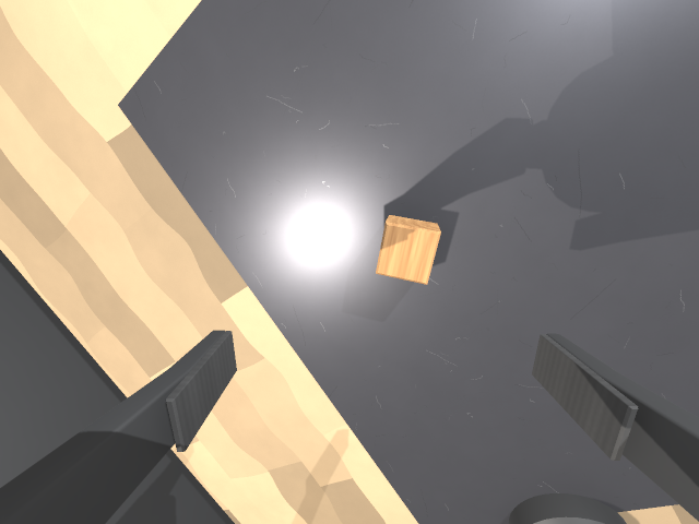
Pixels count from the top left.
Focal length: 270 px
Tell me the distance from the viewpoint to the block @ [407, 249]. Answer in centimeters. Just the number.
16
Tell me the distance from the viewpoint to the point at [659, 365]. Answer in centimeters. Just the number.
18
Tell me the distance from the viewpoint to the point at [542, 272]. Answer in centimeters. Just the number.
18
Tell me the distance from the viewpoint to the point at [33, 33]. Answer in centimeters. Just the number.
20
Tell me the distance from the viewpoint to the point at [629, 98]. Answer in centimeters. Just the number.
14
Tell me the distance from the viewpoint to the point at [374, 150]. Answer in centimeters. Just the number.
18
